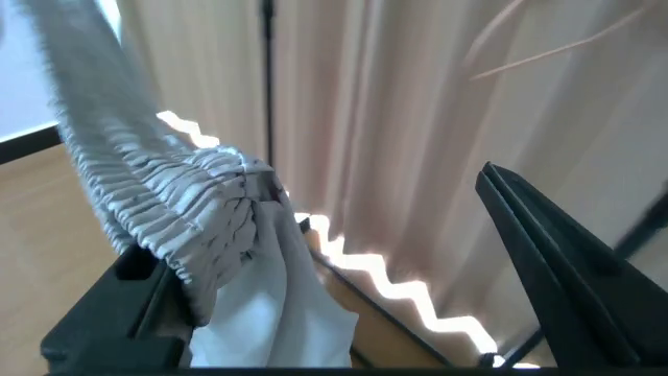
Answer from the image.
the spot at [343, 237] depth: 1157 mm
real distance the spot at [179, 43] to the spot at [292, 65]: 485 mm
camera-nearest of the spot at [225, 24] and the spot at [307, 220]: the spot at [225, 24]
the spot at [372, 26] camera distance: 697 mm
